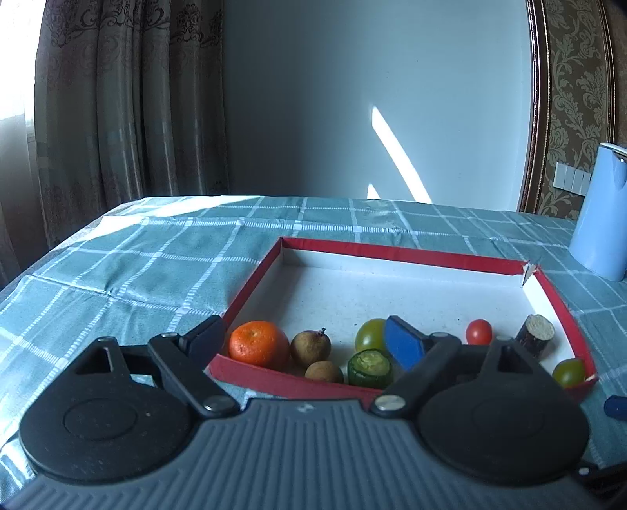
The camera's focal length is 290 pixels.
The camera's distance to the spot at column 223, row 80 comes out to 42.4 inches.
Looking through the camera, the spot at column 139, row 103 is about 29.3 inches away.
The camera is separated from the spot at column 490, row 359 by 2.8 inches.
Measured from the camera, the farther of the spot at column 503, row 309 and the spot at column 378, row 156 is the spot at column 378, row 156.
